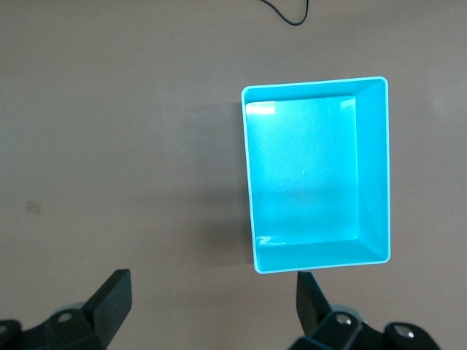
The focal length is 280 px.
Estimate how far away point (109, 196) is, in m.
0.574
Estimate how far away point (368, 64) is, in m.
0.555
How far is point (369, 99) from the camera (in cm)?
50.7
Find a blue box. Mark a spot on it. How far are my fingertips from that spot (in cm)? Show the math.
Where the fingertips would meet: pixel (216, 278), depth ≈ 16.4 cm
Blue box: pixel (317, 136), depth ≈ 56.6 cm
Ahead = object depth - fingertip depth = 56.6 - 16.4 = 40.2 cm
Right of the fingertips ≈ 17.5 cm
Down from the fingertips ≈ -13.9 cm
Total distance = √(ahead² + right² + down²) = √(40.2² + 17.5² + (-13.9)²) = 46.0 cm
